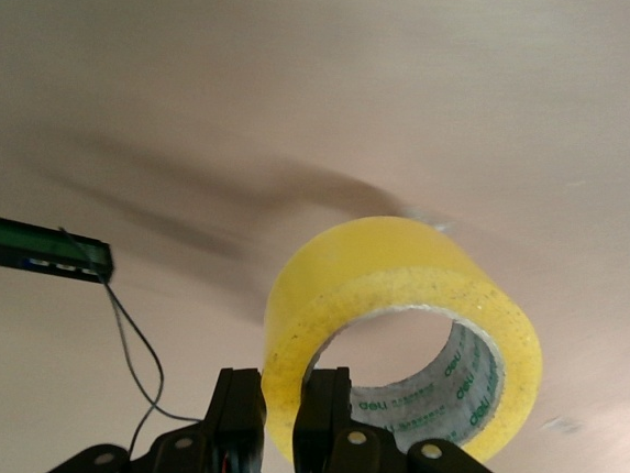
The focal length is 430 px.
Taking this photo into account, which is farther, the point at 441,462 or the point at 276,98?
the point at 276,98

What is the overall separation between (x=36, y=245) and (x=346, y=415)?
17.2 cm

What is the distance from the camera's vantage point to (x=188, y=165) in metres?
0.229

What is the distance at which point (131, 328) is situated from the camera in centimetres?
28.4

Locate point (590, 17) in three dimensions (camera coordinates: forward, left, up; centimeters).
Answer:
(20.3, -13.0, 10.4)

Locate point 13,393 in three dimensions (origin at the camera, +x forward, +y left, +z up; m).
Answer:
(0.310, 0.225, -0.117)

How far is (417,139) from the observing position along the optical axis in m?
0.229

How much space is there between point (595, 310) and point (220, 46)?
0.294m

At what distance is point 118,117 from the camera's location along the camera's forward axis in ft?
0.705

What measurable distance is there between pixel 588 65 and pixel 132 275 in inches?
10.94

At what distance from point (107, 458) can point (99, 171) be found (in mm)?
170

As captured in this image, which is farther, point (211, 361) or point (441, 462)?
point (211, 361)

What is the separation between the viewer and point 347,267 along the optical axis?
135 mm

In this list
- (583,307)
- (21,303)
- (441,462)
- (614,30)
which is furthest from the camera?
(583,307)

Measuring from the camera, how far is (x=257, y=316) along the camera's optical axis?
284 mm

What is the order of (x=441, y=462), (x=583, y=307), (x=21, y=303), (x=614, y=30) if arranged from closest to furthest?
(x=441, y=462), (x=614, y=30), (x=21, y=303), (x=583, y=307)

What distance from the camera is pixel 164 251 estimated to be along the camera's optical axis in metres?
0.256

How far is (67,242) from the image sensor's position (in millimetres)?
216

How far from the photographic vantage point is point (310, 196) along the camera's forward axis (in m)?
0.243

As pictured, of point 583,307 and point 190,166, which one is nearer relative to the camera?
point 190,166

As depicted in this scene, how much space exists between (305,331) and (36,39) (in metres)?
0.185

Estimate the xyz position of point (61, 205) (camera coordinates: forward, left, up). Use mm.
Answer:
(237, 143, 18)

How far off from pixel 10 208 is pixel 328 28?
199mm
